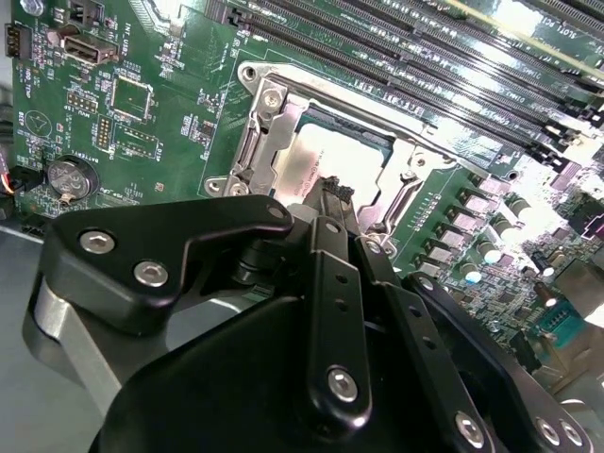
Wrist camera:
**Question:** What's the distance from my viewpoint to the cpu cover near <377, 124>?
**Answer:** about 15.9 cm

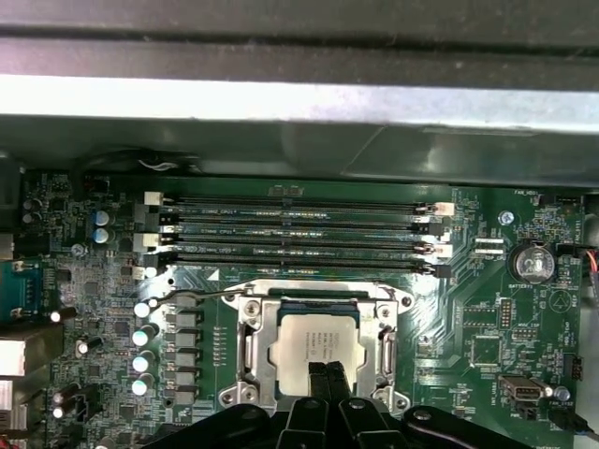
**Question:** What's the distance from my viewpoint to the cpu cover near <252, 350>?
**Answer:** about 19.2 cm

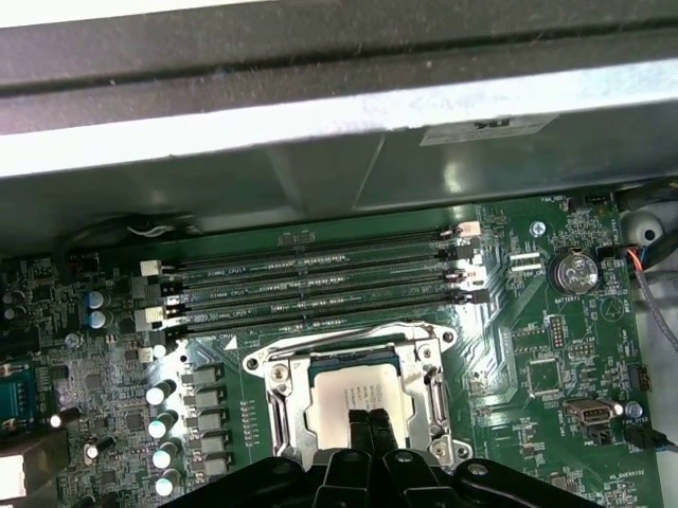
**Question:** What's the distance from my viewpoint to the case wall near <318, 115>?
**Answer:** about 5.4 cm

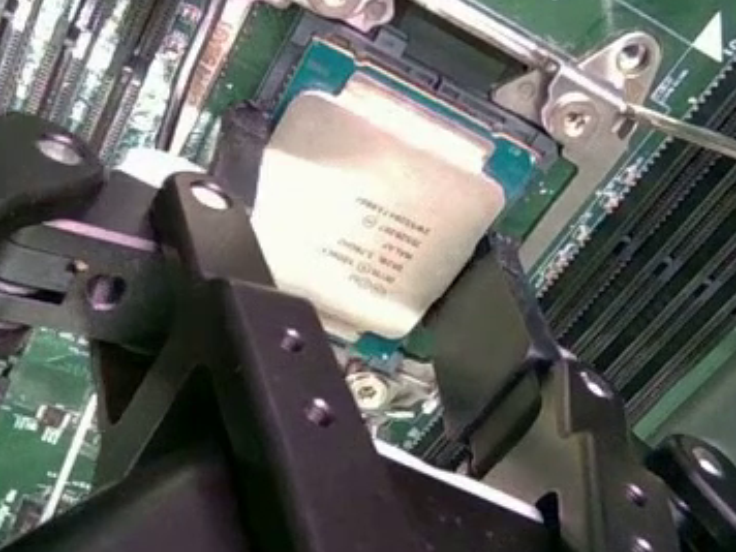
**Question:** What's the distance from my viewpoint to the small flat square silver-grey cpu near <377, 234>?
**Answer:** about 14.9 cm

